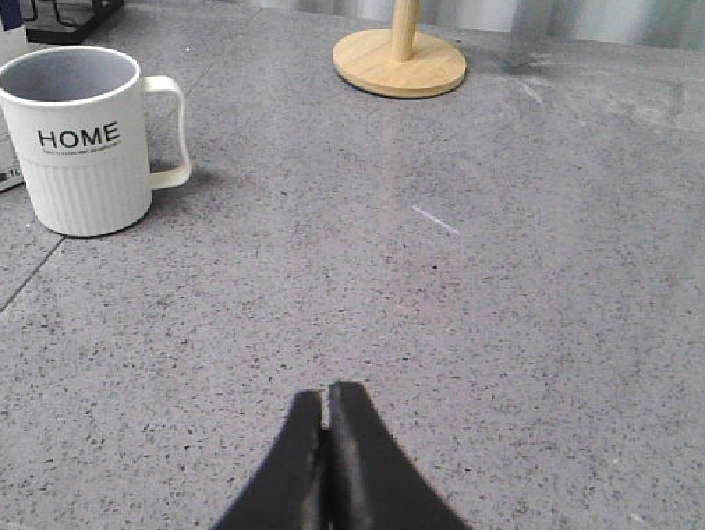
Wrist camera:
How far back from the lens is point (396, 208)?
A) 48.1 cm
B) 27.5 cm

A

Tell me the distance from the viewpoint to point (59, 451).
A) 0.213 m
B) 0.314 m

B

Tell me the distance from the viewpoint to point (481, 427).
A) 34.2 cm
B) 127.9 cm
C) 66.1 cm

A

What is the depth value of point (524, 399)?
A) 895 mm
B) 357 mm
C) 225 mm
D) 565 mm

B

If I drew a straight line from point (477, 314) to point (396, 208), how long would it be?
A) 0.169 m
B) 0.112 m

B

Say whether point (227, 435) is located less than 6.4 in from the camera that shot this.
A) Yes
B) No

B

